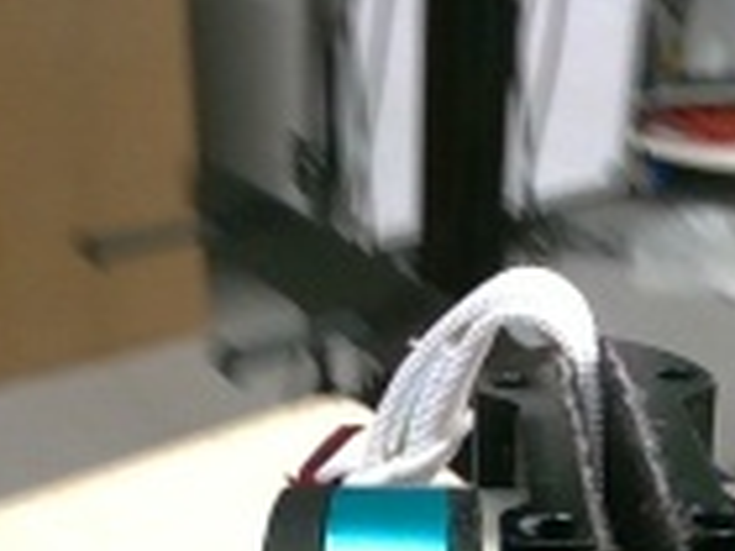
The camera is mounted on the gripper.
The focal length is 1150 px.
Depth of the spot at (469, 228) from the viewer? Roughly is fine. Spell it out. one hundred twenty-five centimetres
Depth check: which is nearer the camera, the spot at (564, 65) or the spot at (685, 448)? the spot at (685, 448)
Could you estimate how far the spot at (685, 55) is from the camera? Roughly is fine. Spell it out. two hundred ninety-seven centimetres
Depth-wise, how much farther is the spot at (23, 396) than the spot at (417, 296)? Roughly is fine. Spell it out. one hundred sixty-three centimetres
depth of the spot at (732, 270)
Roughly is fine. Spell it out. two hundred thirty-five centimetres
